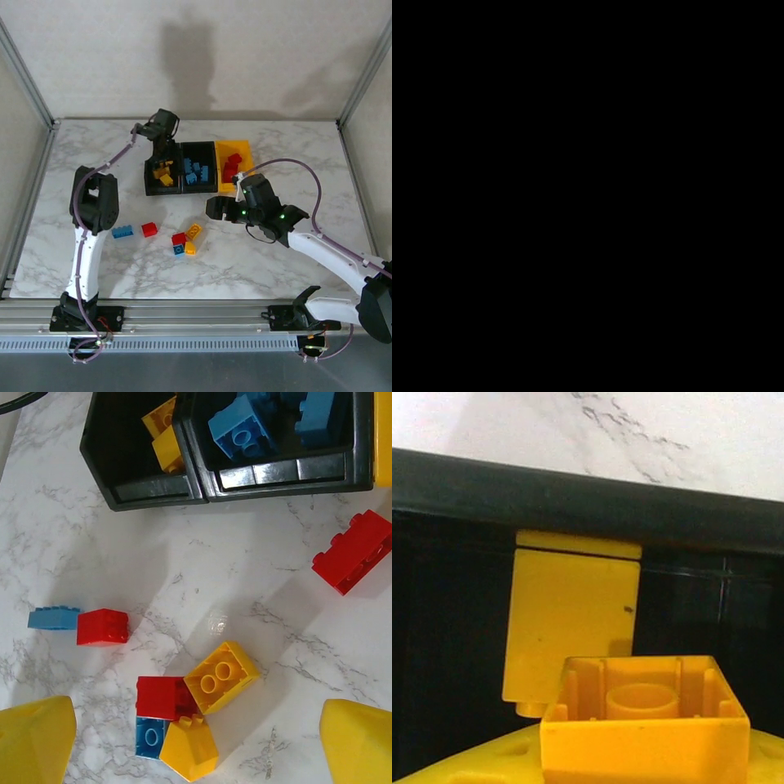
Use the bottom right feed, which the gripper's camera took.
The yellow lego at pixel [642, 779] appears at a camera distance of 7.0 centimetres.
